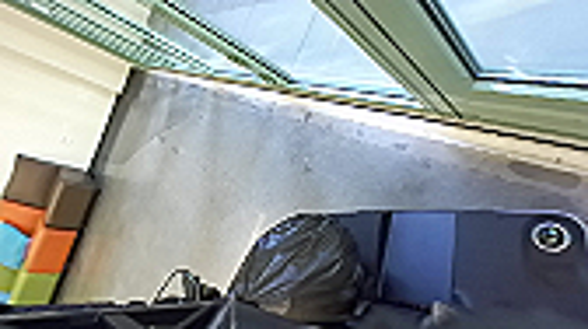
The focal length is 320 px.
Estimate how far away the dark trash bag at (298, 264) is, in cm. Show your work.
Real size ≈ 24.5 cm
Edges: (254, 250), (357, 284)
Size in pixels = √((357 - 254)² + (284 - 250)²) = 108 px
Distance = focal length · real size / size in pixels = 320 · 24.5 / 108 = 72.6 cm
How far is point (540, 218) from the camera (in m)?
0.623
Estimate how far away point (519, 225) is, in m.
0.646
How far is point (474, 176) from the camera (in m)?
0.942
